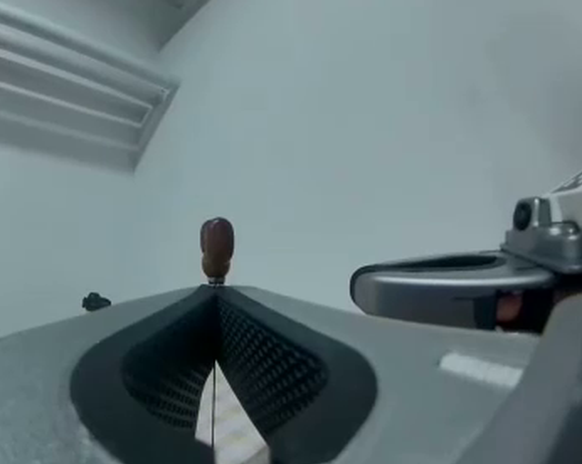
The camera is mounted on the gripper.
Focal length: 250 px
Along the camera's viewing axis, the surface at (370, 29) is 0.598 m out.
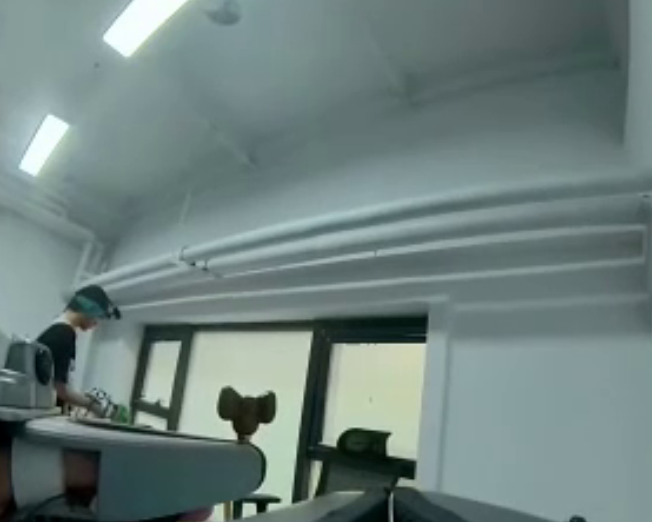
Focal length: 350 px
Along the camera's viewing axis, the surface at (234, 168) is 3.387 m out.
